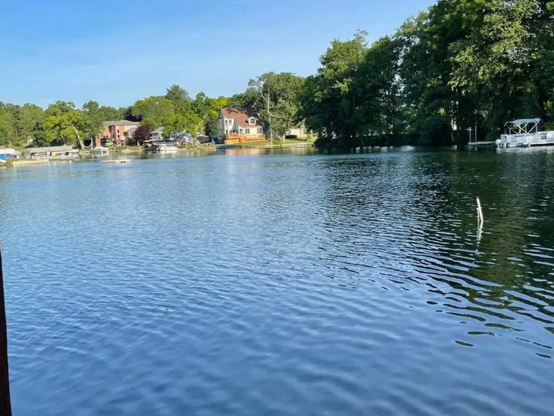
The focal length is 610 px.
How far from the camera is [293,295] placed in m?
13.5

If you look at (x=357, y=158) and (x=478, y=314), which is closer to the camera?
(x=478, y=314)

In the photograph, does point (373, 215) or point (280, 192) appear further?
point (280, 192)

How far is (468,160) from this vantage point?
2152 inches

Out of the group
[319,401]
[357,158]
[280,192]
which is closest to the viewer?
[319,401]

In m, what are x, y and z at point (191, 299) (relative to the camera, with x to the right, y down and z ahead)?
(-1.91, 2.05, 13.44)

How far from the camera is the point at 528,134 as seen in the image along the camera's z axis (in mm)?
64994

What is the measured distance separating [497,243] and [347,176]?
28.4m

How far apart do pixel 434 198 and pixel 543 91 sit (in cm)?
4879

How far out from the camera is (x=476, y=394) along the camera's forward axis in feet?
26.4

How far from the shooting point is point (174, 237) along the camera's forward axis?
22.3 meters

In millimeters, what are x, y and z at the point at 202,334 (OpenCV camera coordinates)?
(-1381, 2320, 11036)

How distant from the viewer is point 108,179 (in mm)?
58862

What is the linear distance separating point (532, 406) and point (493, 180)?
31.2 meters

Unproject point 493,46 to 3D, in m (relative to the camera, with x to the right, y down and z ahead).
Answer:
(23.49, -17.49, 68.98)

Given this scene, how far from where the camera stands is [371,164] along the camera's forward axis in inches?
2295

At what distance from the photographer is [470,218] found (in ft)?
78.7

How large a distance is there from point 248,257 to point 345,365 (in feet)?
29.6

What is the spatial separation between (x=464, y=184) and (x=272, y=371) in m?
29.4

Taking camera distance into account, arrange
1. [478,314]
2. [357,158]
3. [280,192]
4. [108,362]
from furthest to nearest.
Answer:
1. [357,158]
2. [280,192]
3. [478,314]
4. [108,362]

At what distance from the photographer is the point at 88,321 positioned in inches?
476

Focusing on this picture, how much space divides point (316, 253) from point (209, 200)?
59.7 feet

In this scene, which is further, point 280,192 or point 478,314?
point 280,192
